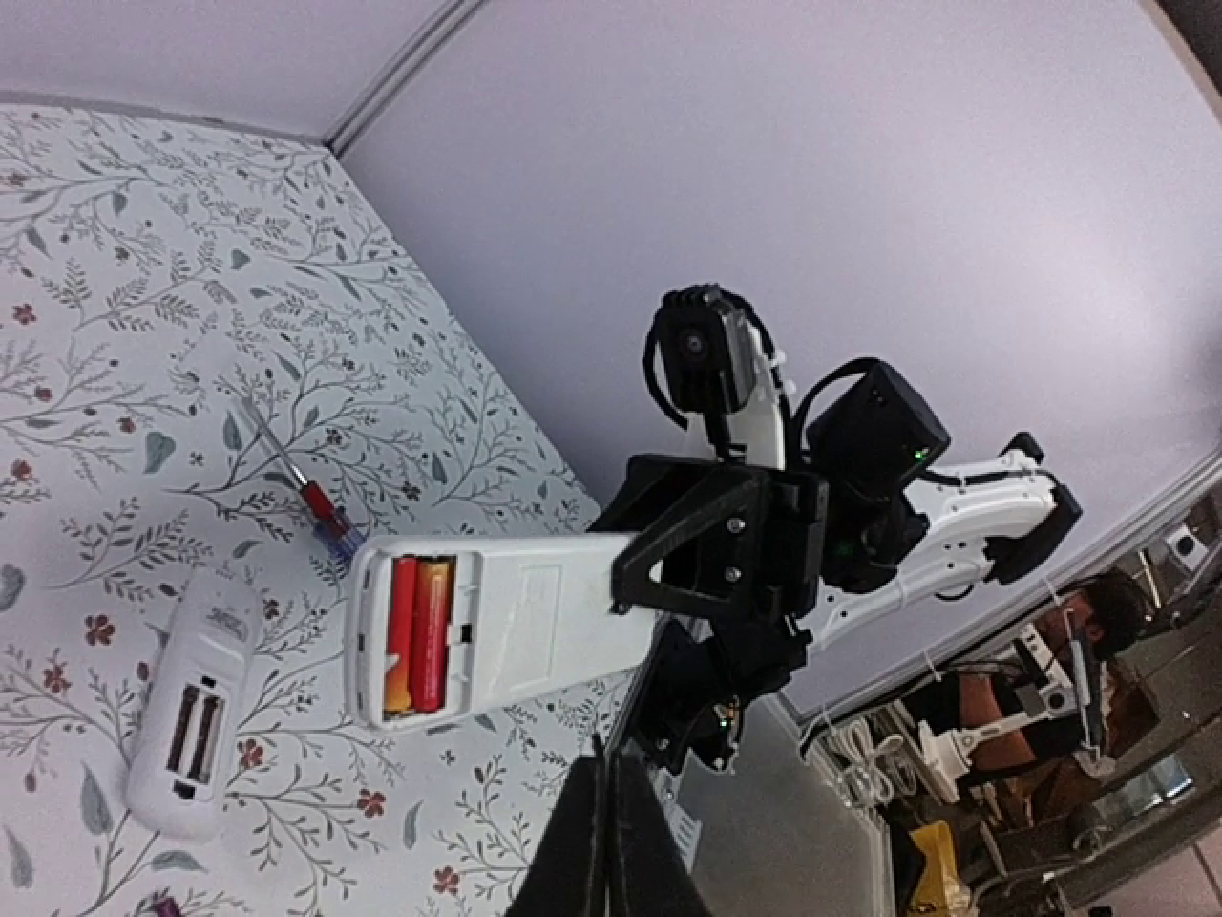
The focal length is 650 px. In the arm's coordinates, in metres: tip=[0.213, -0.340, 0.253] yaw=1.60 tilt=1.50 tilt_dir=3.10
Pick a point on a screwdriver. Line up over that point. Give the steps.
Screwdriver: at (337, 533)
Where the gripper would land: (157, 910)
Offset right in the picture ~ 0.002 m
Offset up in the picture ~ 0.252 m
Picture right, in the arm's axes = (cos(yaw), sin(yaw)) = (cos(1.60), sin(1.60)) = (-0.029, 1.000)
Picture up, in the arm's axes = (-sin(yaw), cos(yaw)) = (-1.000, -0.029)
Move = offset right * picture right + offset up * picture up = 0.002 * (-0.029, 1.000) + 0.252 * (-1.000, -0.029) = (-0.252, -0.005) m
New position = tip + move = (0.213, -0.340) + (-0.252, -0.005) = (-0.039, -0.345) m
Length of the move = sqrt((-0.252)**2 + (-0.005)**2) = 0.252 m
Lined up already (within 0.02 m)? 0.252 >= 0.02, so no
